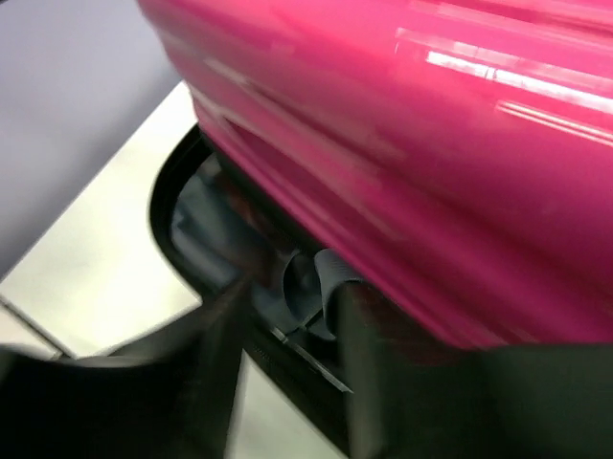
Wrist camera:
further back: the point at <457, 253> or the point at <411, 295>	The point at <411, 295>.
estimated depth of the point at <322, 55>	9 cm.
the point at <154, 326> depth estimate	33 cm.
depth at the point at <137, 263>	38 cm.
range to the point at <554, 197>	6 cm.
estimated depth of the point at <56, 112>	45 cm.
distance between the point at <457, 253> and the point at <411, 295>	3 cm.
